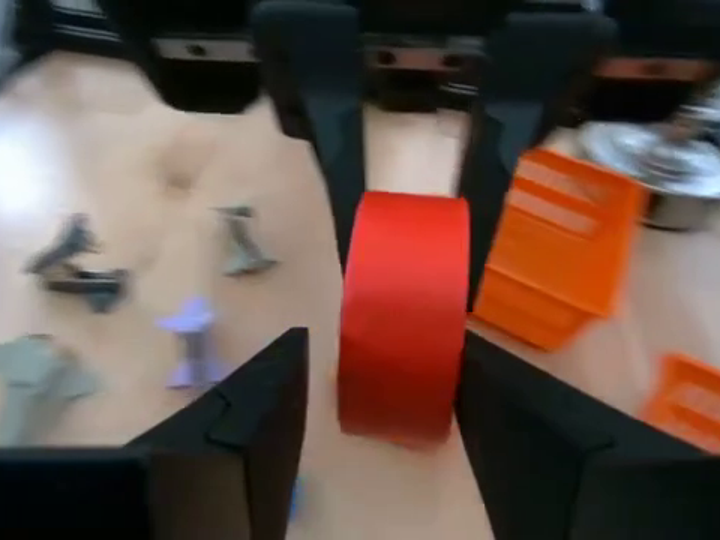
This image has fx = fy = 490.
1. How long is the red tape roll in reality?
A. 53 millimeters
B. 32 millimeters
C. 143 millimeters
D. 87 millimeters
A
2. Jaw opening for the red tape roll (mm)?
23 millimeters
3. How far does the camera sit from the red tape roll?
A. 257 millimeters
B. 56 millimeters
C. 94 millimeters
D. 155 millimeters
C
